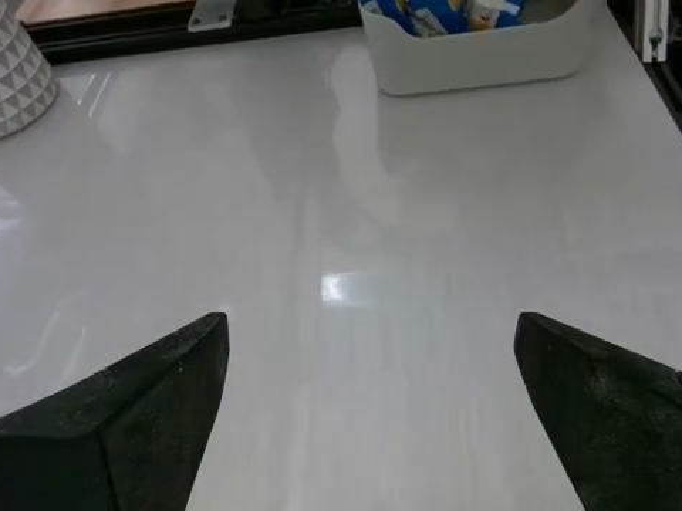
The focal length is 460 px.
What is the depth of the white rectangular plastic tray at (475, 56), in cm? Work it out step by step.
True size ≈ 17.8 cm
Edges: (370, 48), (586, 48)
Size in the image = 586 - 370 = 216 px
Depth = focal length * true size / size in the image = 460 * 17.8 / 216 = 37.9 cm
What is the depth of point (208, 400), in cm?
9.2
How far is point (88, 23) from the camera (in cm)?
56.2
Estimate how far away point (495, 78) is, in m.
0.390
